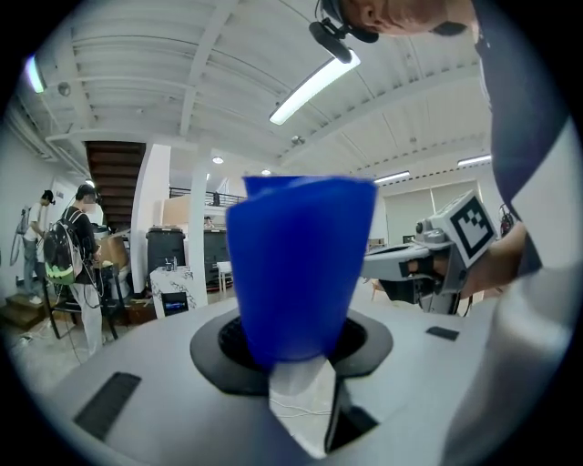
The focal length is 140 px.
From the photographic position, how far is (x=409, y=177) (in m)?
3.381

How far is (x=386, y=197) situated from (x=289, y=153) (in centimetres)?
397.5

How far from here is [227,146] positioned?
78.53 inches

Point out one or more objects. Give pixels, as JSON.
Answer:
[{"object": "bottle", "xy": [296, 265]}]

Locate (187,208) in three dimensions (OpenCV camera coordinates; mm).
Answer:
(-2341, -446, 2696)

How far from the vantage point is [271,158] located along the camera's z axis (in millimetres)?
2593

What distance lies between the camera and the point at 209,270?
6.429ft

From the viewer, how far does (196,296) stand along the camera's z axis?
3.962 ft

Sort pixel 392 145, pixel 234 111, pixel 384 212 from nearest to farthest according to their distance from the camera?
pixel 234 111 < pixel 392 145 < pixel 384 212

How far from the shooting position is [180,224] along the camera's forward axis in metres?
2.712

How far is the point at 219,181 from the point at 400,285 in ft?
29.640

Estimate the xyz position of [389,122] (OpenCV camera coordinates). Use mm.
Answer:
(1558, -1663, 1538)

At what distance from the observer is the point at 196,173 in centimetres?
168.8

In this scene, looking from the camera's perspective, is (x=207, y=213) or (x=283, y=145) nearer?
(x=283, y=145)

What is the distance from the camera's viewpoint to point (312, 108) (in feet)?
4.910

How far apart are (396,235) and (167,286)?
592.8 cm

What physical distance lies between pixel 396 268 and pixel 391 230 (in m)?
5.467

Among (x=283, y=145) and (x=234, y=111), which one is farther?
(x=283, y=145)
